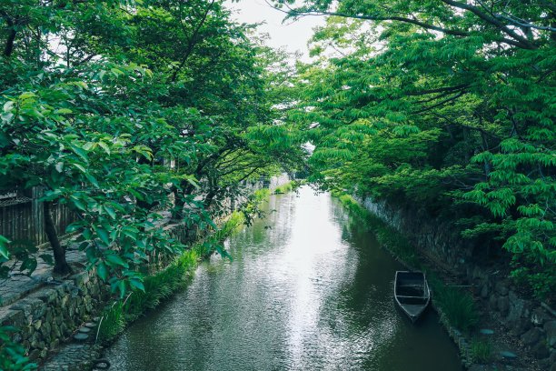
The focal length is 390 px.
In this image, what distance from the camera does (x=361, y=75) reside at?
8789 millimetres

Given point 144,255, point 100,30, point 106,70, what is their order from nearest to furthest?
1. point 144,255
2. point 106,70
3. point 100,30

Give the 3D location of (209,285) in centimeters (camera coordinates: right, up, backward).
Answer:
(-259, -375, -1472)

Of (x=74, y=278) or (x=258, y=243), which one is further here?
(x=258, y=243)

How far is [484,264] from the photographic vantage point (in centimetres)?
1320

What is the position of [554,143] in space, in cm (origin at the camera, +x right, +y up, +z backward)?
(571, 87, -805)

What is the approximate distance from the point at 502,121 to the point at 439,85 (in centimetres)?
198

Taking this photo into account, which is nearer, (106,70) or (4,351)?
(4,351)

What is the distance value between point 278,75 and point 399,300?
1021 cm

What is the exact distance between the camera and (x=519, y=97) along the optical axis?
25.3ft

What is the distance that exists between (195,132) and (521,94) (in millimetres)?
6852

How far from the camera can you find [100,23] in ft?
27.9

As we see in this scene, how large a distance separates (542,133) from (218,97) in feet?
28.3

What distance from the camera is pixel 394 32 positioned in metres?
11.9

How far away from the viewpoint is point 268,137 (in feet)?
27.7

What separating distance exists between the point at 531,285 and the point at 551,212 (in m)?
3.71

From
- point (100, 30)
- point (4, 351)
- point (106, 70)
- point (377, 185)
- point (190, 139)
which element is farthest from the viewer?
point (377, 185)

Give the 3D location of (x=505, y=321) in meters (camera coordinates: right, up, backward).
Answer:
(6.25, -3.73, -10.70)

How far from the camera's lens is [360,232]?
88.0 ft

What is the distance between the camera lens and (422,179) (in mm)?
11438

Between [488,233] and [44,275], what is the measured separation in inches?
519

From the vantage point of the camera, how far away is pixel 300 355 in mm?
9719

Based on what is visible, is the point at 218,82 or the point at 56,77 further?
the point at 218,82
